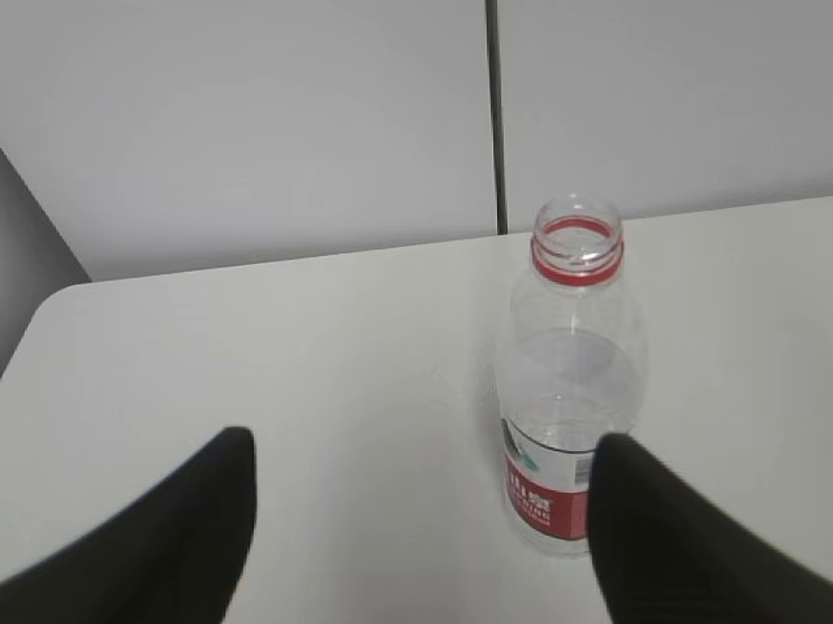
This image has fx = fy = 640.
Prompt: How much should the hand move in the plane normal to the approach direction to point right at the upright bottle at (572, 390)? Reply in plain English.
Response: The in-plane displacement from the gripper axis to the upright bottle at (572, 390) amounts to 6 centimetres to the right and 5 centimetres down.

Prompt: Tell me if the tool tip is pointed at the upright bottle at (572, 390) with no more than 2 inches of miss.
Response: No

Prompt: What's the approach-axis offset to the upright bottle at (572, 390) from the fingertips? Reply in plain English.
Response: The remaining forward travel before the fingers are even with the upright bottle at (572, 390) is 12 centimetres.

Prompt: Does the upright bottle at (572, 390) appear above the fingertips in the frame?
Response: Yes.

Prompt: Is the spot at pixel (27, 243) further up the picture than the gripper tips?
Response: Yes.

